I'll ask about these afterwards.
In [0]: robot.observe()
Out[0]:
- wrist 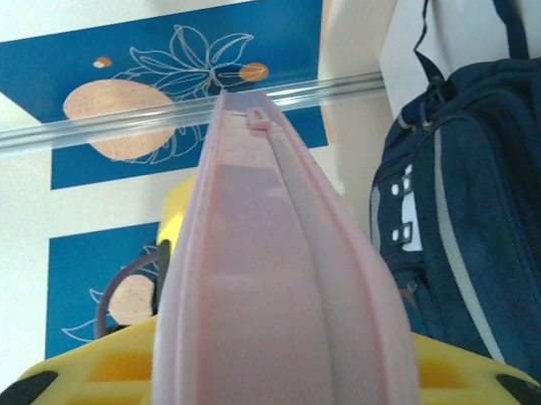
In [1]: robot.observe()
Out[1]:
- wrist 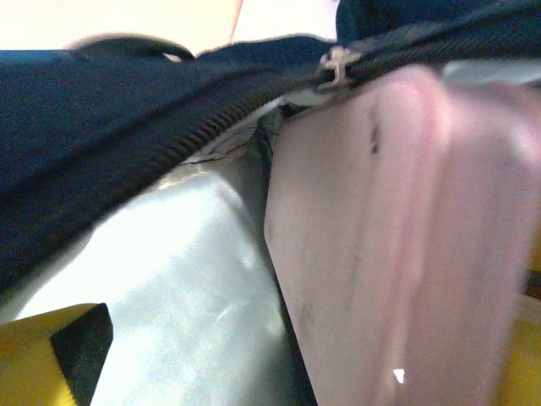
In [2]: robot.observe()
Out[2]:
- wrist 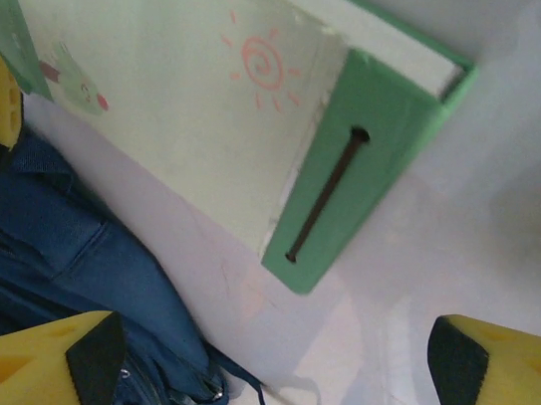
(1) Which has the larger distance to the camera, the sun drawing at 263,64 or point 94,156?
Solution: Point 94,156 is more distant.
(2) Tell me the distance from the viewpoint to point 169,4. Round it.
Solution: That's 10cm.
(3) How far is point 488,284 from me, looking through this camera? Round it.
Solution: Looks like 10cm.
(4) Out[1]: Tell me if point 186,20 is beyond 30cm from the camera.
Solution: Yes
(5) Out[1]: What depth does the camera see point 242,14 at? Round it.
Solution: It's 45cm away.
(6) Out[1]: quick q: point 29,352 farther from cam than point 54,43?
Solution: No
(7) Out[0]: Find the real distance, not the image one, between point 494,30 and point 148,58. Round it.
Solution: I'd say 55cm.
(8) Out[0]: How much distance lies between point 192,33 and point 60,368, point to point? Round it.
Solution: Around 68cm, point to point.
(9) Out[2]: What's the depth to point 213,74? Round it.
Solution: It's roughly 11cm from the lens.
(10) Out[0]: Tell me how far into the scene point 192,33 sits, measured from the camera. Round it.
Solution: It's roughly 66cm from the lens.
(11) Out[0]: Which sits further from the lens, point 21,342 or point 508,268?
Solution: I'd go with point 21,342.
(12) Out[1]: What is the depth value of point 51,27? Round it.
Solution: 40cm.
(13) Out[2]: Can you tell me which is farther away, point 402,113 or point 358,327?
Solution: Probably point 358,327.
